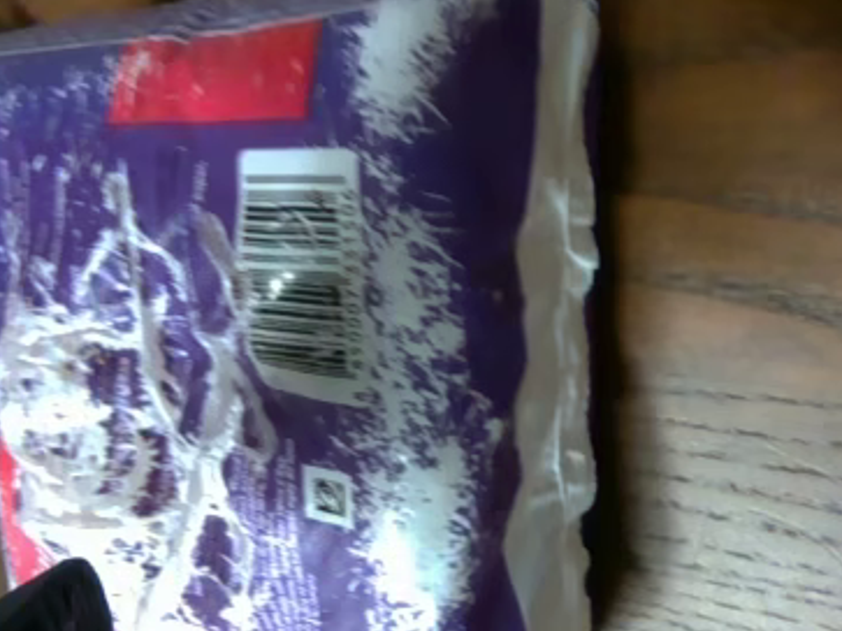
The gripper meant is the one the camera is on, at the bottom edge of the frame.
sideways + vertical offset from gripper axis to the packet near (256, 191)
Go 26 millimetres to the left and 48 millimetres up.
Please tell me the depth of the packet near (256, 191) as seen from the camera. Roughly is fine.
Estimated at 94 millimetres.
